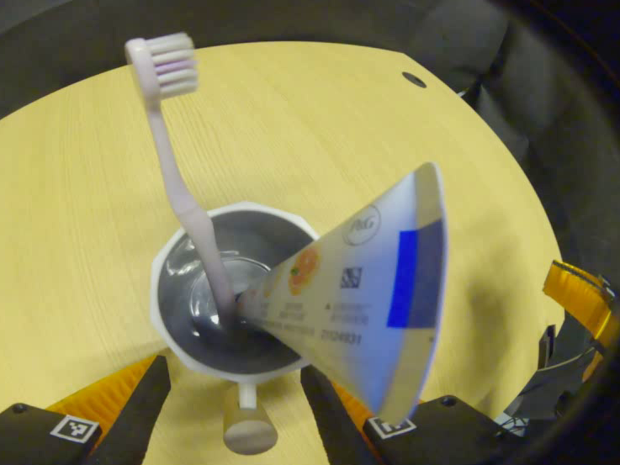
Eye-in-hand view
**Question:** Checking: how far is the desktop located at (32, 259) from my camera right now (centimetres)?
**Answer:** Estimated at 14 cm.

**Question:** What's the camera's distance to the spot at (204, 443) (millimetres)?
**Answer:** Estimated at 136 mm.

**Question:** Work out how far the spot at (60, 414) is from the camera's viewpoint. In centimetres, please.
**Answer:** The spot at (60, 414) sits about 4 cm away.

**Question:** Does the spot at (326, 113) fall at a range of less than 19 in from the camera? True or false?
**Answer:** True

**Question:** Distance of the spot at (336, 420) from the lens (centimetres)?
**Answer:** 8 cm.

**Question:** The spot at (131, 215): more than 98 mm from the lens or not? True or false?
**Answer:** True

